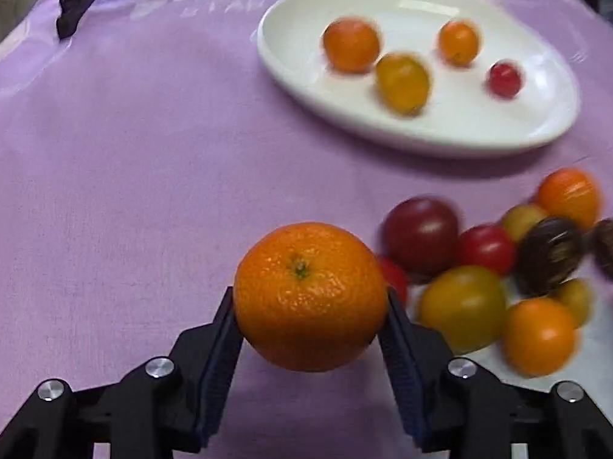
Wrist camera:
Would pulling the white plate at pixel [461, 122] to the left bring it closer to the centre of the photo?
yes
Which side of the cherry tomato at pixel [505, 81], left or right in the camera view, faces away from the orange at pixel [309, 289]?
right
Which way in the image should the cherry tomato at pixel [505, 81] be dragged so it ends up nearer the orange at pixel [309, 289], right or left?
left
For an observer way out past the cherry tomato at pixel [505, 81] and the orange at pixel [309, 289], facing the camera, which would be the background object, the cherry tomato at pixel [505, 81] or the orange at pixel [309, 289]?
the orange
